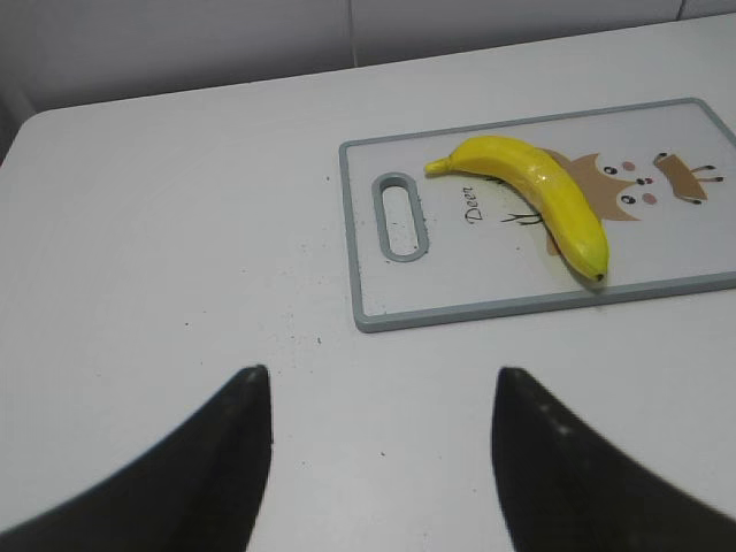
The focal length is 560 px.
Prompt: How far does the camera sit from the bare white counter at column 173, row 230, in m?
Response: 0.502 m

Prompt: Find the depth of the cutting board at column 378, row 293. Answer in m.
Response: 0.431 m

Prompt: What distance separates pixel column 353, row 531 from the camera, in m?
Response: 0.324 m

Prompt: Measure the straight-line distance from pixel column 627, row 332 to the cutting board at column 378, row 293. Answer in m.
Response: 0.177 m

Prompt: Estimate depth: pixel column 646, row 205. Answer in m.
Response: 0.468 m

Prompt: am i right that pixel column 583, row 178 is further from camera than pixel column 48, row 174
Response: no

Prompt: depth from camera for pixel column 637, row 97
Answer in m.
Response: 0.577 m

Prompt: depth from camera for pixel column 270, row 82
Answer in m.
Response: 0.655 m

